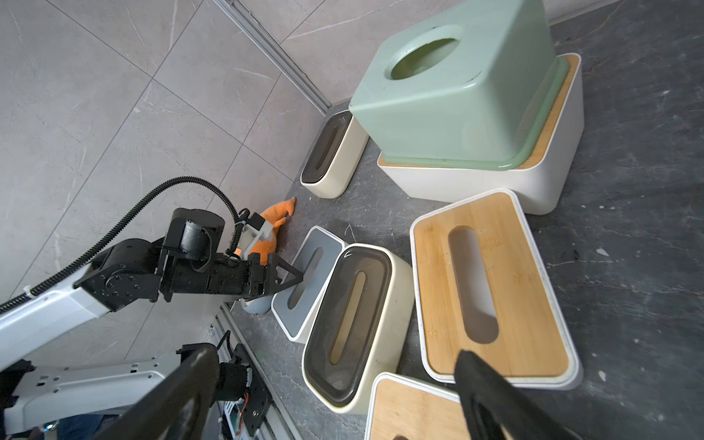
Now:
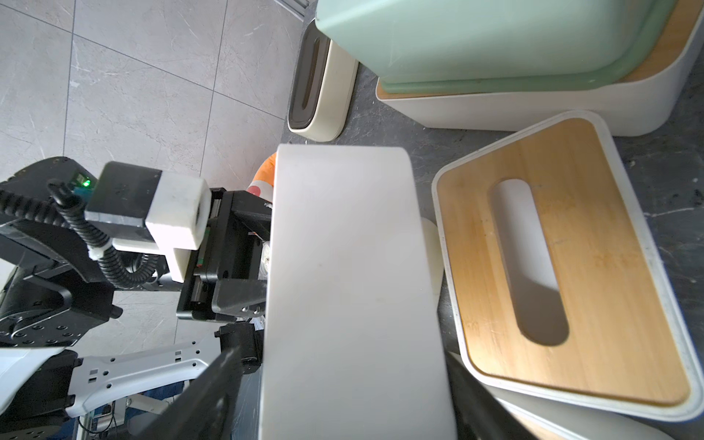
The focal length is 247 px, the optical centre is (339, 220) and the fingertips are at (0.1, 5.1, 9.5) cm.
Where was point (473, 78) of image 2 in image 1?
[441, 158]
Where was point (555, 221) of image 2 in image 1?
[490, 254]
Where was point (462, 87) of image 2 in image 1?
[435, 163]
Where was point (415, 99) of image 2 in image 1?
[405, 168]
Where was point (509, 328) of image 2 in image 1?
[458, 332]
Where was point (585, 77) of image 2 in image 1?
[500, 164]
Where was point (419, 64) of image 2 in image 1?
[410, 143]
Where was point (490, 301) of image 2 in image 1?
[446, 312]
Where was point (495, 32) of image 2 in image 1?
[451, 130]
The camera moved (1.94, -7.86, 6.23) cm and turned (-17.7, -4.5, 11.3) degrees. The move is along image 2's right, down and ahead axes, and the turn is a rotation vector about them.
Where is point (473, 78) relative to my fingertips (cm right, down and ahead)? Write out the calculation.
Same point in image 1: (441, 158)
Lens distortion: small
With the camera's turn undone = (441, 158) rotated by (17.7, 4.5, -11.3) degrees = (457, 36)
Shift in y = 36 - 78 = -42 px
Pixels from centre = 36 - 220 = -184 px
Depth = (focal length · move down - pixels from centre · move ahead) / shift = (247 · (-7.86) - (-184) · 6.23) / (-42) = (-1941.42 - (-1146.32)) / (-42) = -795.1 / (-42) = 18.9 cm
Right of the camera ≈ 10.4 cm
Down from the camera ≈ -10.2 cm
From the fingertips = (right, down, depth) - fingertips = (10.4, -10.2, 18.9) - (0.1, 5.1, 9.5) = (10.3, -15.3, 9.4) cm
Between the fingers? no
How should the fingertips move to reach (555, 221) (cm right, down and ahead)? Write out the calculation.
Same point in image 1: (490, 254)
Lens distortion: small
With the camera's turn undone = (490, 254) rotated by (17.7, 4.5, -11.3) degrees = (519, 142)
Shift in y = 142 - 221 = -79 px
Pixels from centre = 142 - 220 = -78 px
Depth = (focal length · move down - pixels from centre · move ahead) / shift = (247 · (-7.86) - (-78) · 6.23) / (-79) = (-1941.42 - (-485.94)) / (-79) = -1455.48 / (-79) = 18.4 cm
Right of the camera = (x - centre x) · depth / focal length = (555 - 339) · 18.4 / 247 = 16.1 cm
Down from the camera = (y - centre y) · depth / focal length = (221 - 220) · 18.4 / 247 = 0.1 cm
From the fingertips = (right, down, depth) - fingertips = (16.1, 0.1, 18.4) - (0.1, 5.1, 9.5) = (16.0, -5.0, 8.9) cm
Between the fingers? no
